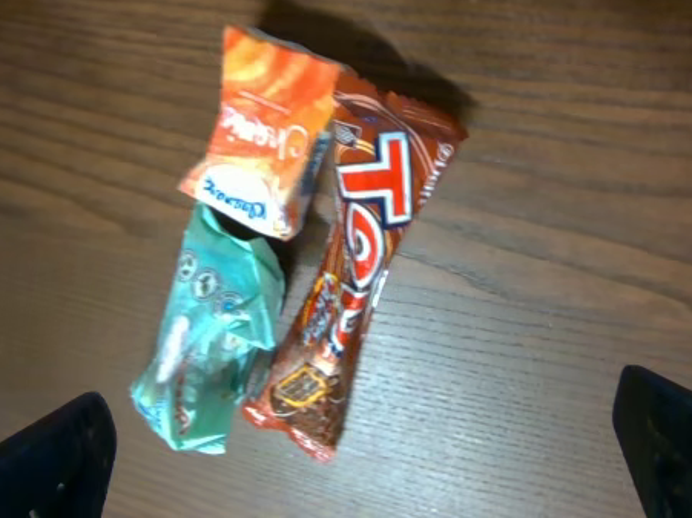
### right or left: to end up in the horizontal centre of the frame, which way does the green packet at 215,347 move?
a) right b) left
a

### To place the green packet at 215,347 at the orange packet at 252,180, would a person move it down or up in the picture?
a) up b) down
a

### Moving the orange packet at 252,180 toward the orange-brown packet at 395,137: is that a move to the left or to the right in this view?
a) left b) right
b

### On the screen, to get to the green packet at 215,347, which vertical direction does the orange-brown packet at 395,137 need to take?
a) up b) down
b

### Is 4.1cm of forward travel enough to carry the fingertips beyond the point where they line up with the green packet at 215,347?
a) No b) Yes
a

